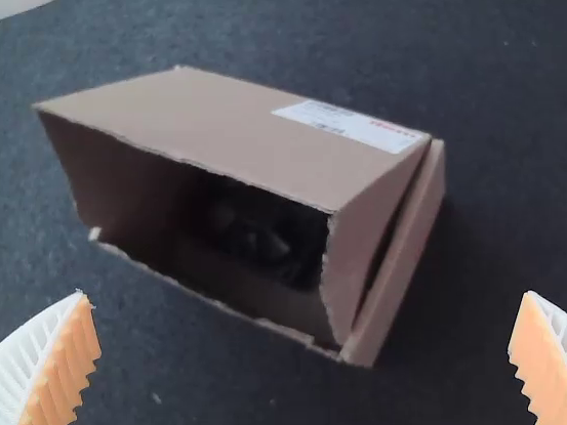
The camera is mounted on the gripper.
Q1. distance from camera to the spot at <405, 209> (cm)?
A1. 28.0 centimeters

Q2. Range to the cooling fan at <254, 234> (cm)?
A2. 37.2 centimeters

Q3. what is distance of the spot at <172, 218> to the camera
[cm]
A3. 38.9 centimeters

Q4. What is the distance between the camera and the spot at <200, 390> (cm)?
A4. 37.1 centimeters

